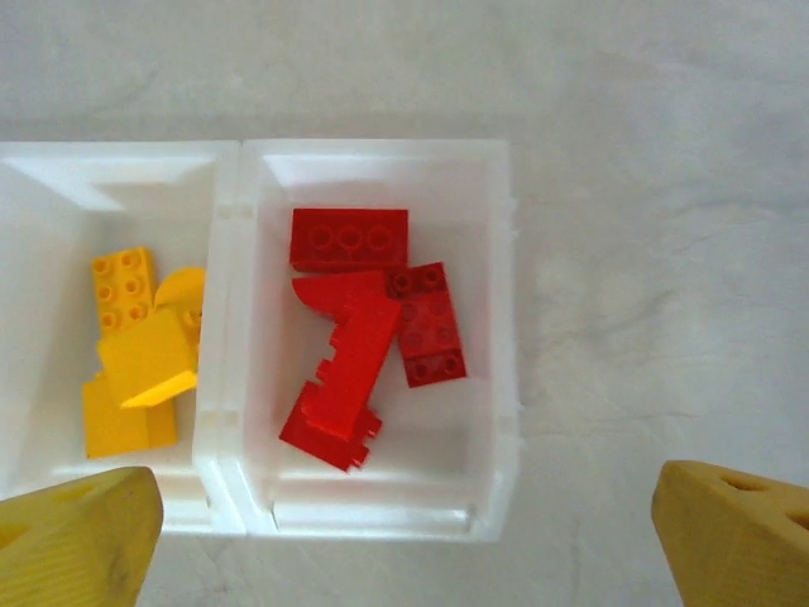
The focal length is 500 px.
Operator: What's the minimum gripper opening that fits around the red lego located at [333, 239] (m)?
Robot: 0.034 m
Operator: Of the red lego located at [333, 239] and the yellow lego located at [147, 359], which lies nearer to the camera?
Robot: the yellow lego
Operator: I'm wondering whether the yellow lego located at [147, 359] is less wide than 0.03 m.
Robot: nope
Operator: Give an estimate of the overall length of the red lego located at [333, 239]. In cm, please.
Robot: 6.2 cm
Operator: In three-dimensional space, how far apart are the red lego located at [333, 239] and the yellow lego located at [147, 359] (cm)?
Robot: 10.9 cm
